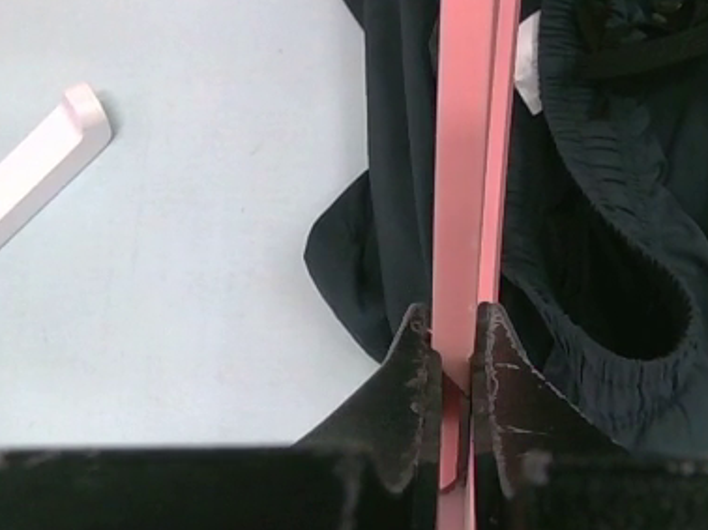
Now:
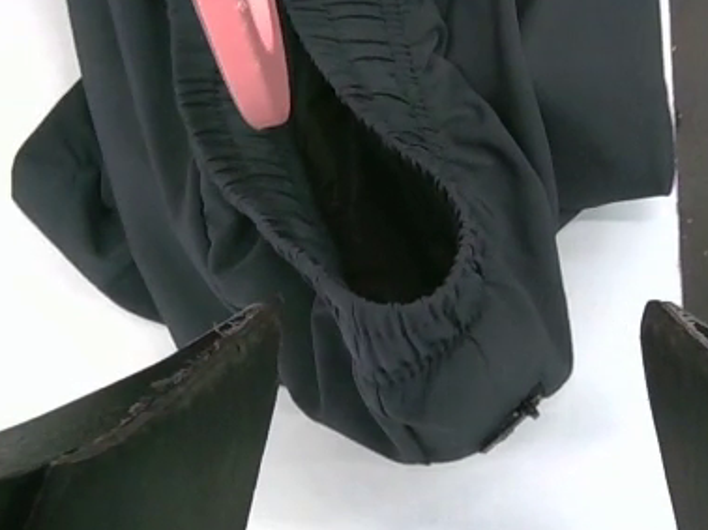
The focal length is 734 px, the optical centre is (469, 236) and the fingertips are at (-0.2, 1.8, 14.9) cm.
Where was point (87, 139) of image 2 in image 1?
[360, 220]
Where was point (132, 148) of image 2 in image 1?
[401, 231]
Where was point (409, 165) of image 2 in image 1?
[647, 261]
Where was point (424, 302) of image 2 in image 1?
[660, 361]
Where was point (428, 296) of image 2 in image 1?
[663, 357]
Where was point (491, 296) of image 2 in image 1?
[696, 374]
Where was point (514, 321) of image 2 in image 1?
out of view
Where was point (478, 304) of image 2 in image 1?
[689, 377]
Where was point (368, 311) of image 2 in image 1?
[616, 364]
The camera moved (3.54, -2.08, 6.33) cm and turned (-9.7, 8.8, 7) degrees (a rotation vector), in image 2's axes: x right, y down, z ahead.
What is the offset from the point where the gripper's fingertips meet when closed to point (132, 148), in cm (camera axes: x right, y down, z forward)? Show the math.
Match in image 1: (401, 231)
Lens distortion: small
Without the rotation = (401, 231) rotated by (9.7, -8.8, -7) degrees = (275, 119)
Parallax in x = 275 − 132 = 143 px
Pixels from centre = 275 − 469 = -194 px
Depth = (focal length × move right − pixels from centre × move ahead) ÷ parallax = (734 × 3.54 − (-194) × 6.33) ÷ 143 = (2598.36 − (-1228.02)) ÷ 143 = 3826.38 ÷ 143 = 26.8 cm
Right of the camera = (x − centre x) × depth ÷ focal length = (132 − 469) × 26.8 ÷ 734 = -12.3 cm
Down from the camera = (y − centre y) × depth ÷ focal length = (148 − 236) × 26.8 ÷ 734 = -3.2 cm
Offset = (right, down, depth) − fingertips = (-12.3, -3.2, 26.8) − (-0.2, 1.8, 14.9) = (-12.1, -5.0, 11.9) cm
Between the fingers? no
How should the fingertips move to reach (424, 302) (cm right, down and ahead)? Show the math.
Match in image 1: (660, 361)
Lens distortion: small
Without the rotation = (660, 361) rotated by (9.7, -8.8, -7) degrees = (548, 217)
Parallax in x = 548 − 424 = 124 px
Pixels from centre = 548 − 469 = 79 px
Depth = (focal length × move right − pixels from centre × move ahead) ÷ parallax = (734 × 3.54 − 79 × 6.33) ÷ 124 = (2598.36 − 500.07) ÷ 124 = 2098.29 ÷ 124 = 16.9 cm
Right of the camera = (x − centre x) × depth ÷ focal length = (424 − 469) × 16.9 ÷ 734 = -1.0 cm
Down from the camera = (y − centre y) × depth ÷ focal length = (302 − 236) × 16.9 ÷ 734 = 1.5 cm
Offset = (right, down, depth) − fingertips = (-1.0, 1.5, 16.9) − (-0.2, 1.8, 14.9) = (-0.8, -0.3, 2.0) cm
Between the fingers? maybe
